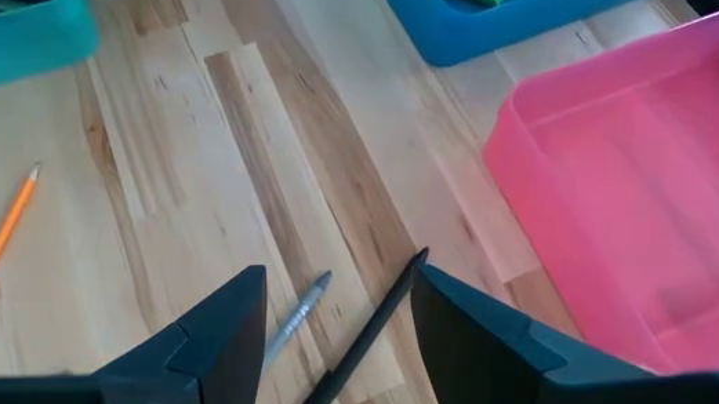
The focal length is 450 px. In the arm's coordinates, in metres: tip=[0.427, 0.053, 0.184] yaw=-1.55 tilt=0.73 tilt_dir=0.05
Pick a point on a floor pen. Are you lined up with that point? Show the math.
Floor pen: at (362, 346)
Spot straight below the gripper: (327, 343)
Error right in the picture ≈ 0.022 m
Error up in the picture ≈ -0.002 m
Picture right, in the arm's axes = (cos(yaw), sin(yaw)) = (cos(-1.55), sin(-1.55)) = (0.021, -1.000)
Picture up, in the arm's axes = (-sin(yaw), cos(yaw)) = (1.000, 0.021)
Move = error right * picture right + error up * picture up = 0.022 * (0.021, -1.000) + (-0.002) * (1.000, 0.021) = (-0.002, -0.022) m
Goal = tip + move = (0.427, 0.053) + (-0.002, -0.022) = (0.425, 0.031) m
Length of the move = sqrt((-0.002)^2 + (-0.022)^2) = 0.022 m
Lined up (within 0.02 m)? 0.022 >= 0.02, so no
